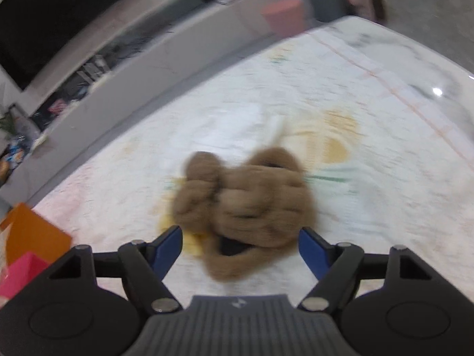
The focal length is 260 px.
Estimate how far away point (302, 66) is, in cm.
36.6
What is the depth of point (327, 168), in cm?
23.4
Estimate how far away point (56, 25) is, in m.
1.132
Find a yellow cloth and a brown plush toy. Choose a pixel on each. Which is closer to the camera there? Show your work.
Yellow cloth: pixel (190, 240), depth ≈ 23.6 cm
Brown plush toy: pixel (245, 202), depth ≈ 19.2 cm
Depths: 19.2 < 23.6
Answer: brown plush toy
